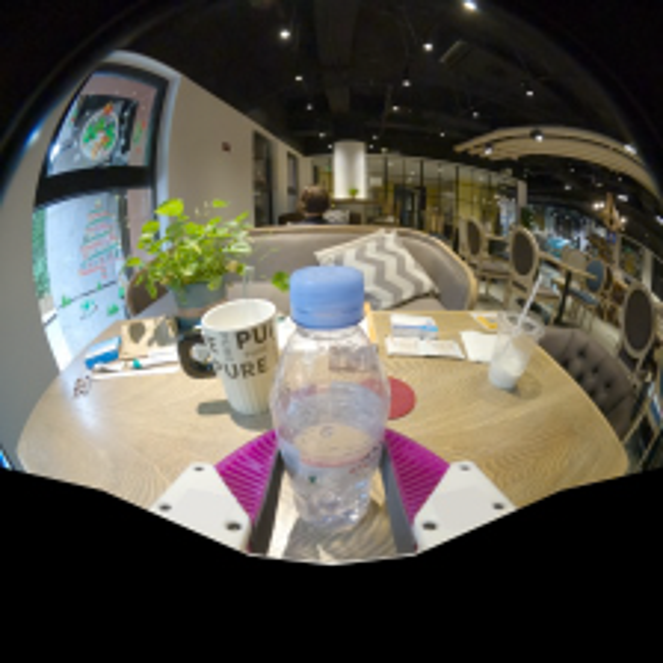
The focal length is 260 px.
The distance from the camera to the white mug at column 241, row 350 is 0.265 m.
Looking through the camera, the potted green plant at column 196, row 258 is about 0.431 m away.
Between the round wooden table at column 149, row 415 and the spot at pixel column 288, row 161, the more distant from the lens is the spot at pixel column 288, row 161.
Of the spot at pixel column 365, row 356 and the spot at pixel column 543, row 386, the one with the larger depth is the spot at pixel column 543, row 386.
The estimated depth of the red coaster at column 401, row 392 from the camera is 0.358 m.
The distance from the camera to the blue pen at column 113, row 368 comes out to 0.376 m.
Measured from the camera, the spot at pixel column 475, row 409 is 0.314 m away.
